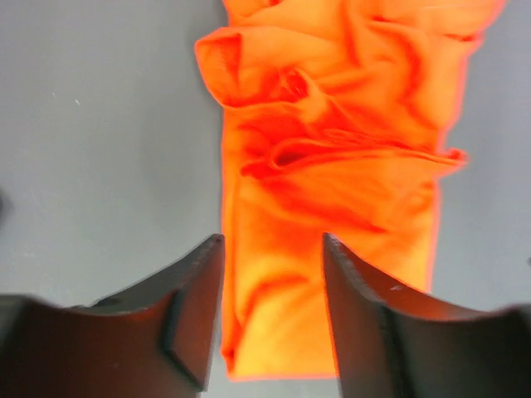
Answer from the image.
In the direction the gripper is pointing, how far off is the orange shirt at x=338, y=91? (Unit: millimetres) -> Around 130 millimetres to go.
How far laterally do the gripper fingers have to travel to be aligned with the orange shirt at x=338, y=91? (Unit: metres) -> Maybe 0.047 metres right.
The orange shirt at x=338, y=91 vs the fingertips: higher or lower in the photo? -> The orange shirt at x=338, y=91 is higher in the photo.
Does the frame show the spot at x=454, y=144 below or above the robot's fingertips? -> The spot at x=454, y=144 appears above the robot's fingertips in the frame.
